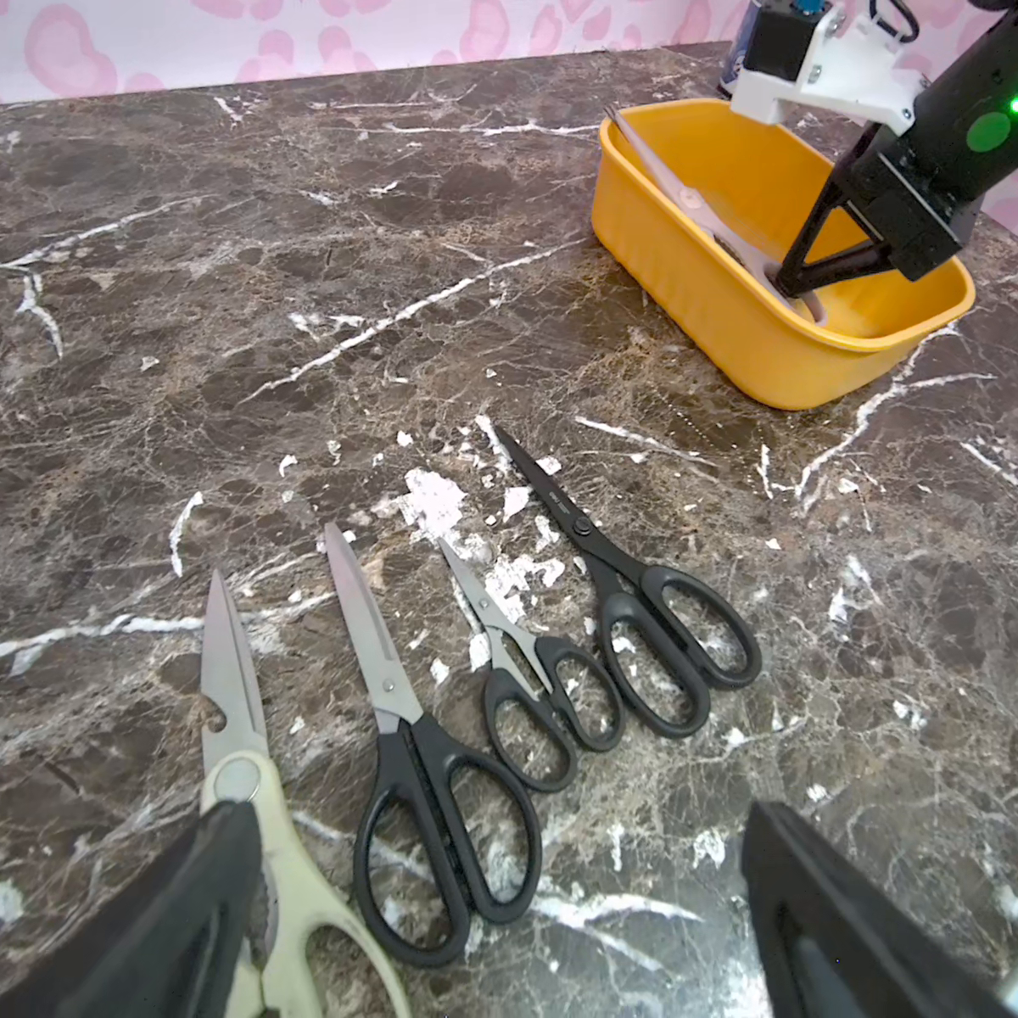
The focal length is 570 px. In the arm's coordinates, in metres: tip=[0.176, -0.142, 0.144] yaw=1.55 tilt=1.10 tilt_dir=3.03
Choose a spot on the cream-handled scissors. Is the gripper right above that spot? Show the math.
Cream-handled scissors: pixel (243, 775)
Going straight down, the gripper lands at: (434, 888)
Error right in the image ≈ -0.071 m
Error up in the image ≈ 0.032 m
Image right, in the arm's axes = (cos(yaw), sin(yaw)) = (cos(1.55), sin(1.55)) = (0.021, 1.000)
Image up, in the arm's axes = (-sin(yaw), cos(yaw)) = (-1.000, 0.021)
Move = error right × image right + error up × image up = -0.071 × (0.021, 1.000) + 0.032 × (-1.000, 0.021) = (-0.033, -0.070) m
Goal = tip + move = (0.176, -0.142) + (-0.033, -0.070) = (0.143, -0.212) m
Length of the move = √((-0.033)² + (-0.070)²) = 0.077 m
Lined up (within 0.02 m)? 0.077 ≥ 0.02, so no
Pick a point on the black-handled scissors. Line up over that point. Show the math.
Black-handled scissors: pixel (639, 609)
Going straight down, the gripper lands at: (434, 888)
Error right in the image ≈ 0.087 m
Error up in the image ≈ 0.103 m
Image right, in the arm's axes = (cos(yaw), sin(yaw)) = (cos(1.55), sin(1.55)) = (0.021, 1.000)
Image up, in the arm's axes = (-sin(yaw), cos(yaw)) = (-1.000, 0.021)
Move = error right × image right + error up × image up = 0.087 × (0.021, 1.000) + 0.103 × (-1.000, 0.021) = (-0.101, 0.089) m
Goal = tip + move = (0.176, -0.142) + (-0.101, 0.089) = (0.075, -0.053) m
Length of the move = √((-0.101)² + 0.089²) = 0.135 m
Already lined up (within 0.02 m)? 0.135 ≥ 0.02, so no
